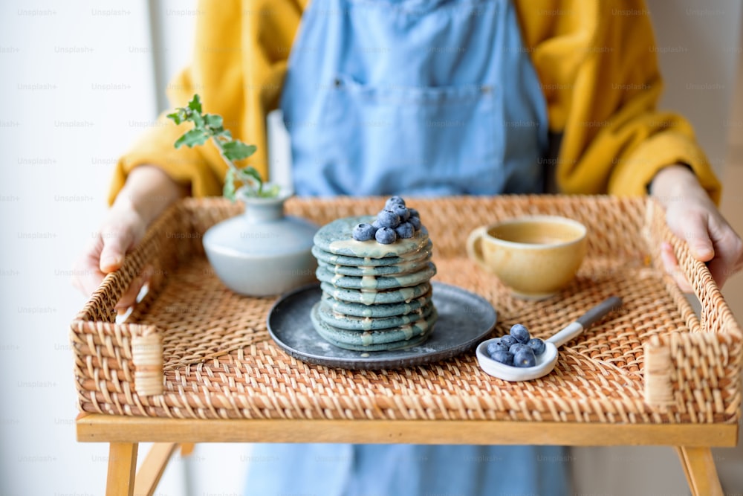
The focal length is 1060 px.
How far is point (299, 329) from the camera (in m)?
0.796
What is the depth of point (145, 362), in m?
0.701
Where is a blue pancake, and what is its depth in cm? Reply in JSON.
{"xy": [376, 336], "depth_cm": 74.6}
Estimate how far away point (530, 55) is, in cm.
100.3
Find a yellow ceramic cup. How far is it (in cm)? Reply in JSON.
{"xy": [530, 253], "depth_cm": 83.6}
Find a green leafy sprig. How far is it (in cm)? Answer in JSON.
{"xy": [224, 146], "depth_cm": 85.8}
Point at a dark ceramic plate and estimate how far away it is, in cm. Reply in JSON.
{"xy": [441, 344], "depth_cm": 76.4}
